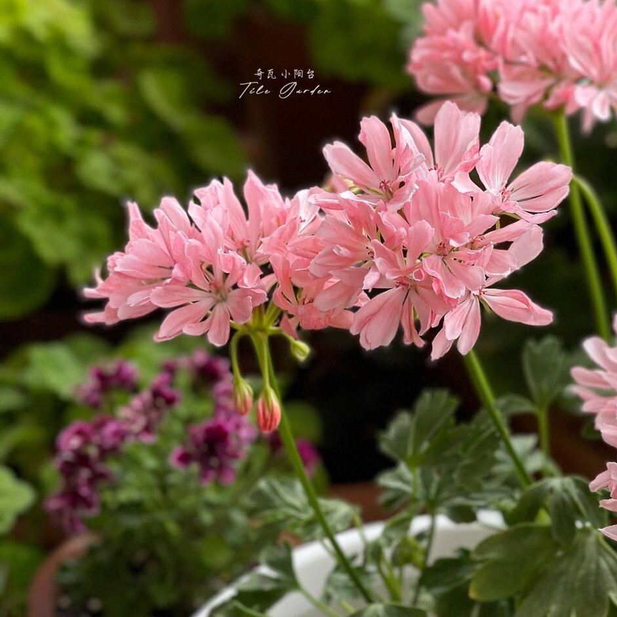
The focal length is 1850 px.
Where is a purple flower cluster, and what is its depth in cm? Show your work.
Pixel: (143, 428)
Edges: (58, 468), (231, 395)
Size in the image = sqrt((231 - 58)^2 + (468 - 395)^2) = 188 px
Physical size: about 10.8 cm
Distance = focal length * physical size / size in the image = 1850 * 10.8 / 188 = 106.3 cm
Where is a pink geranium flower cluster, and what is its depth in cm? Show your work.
Pixel: (351, 241)
Edges: (88, 292), (565, 194)
Size in the image = sqrt((565 - 88)^2 + (292 - 194)^2) = 487 px
Physical size: about 17.8 cm
Distance = focal length * physical size / size in the image = 1850 * 17.8 / 487 = 67.6 cm
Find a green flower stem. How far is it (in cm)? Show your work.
Pixel: (302, 474)
Edges: (251, 335), (367, 601)
Size in the image = sqrt((367 - 251)^2 + (601 - 335)^2) = 290 px
Physical size: about 12.0 cm
Distance = focal length * physical size / size in the image = 1850 * 12.0 / 290 = 76.6 cm
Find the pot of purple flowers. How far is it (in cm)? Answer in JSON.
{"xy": [147, 532], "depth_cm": 108.1}
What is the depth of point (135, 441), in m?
1.08
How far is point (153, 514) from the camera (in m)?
1.07
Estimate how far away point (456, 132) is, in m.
0.67
